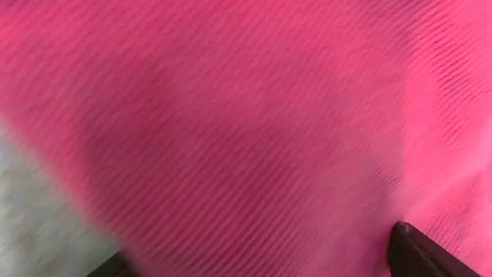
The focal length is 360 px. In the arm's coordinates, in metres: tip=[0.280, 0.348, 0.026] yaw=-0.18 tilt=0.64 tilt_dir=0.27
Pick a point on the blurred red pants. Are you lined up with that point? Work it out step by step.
Blurred red pants: pixel (248, 75)
Where the gripper would land if lowered vertically: (278, 244)
Error right in the image ≈ -0.011 m
Error up in the image ≈ 0.045 m
Image right, in the arm's axes = (cos(yaw), sin(yaw)) = (cos(-0.18), sin(-0.18)) = (0.984, -0.179)
Image up, in the arm's axes = (-sin(yaw), cos(yaw)) = (0.179, 0.984)
Move = error right × image right + error up × image up = -0.011 × (0.984, -0.179) + 0.045 × (0.179, 0.984) = (-0.003, 0.046) m
Target = tip + move = (0.280, 0.348) + (-0.003, 0.046) = (0.277, 0.394) m
Length of the move = √((-0.003)² + 0.046²) = 0.046 m
Lined up (within 0.02 m)? 0.046 ≥ 0.02, so no
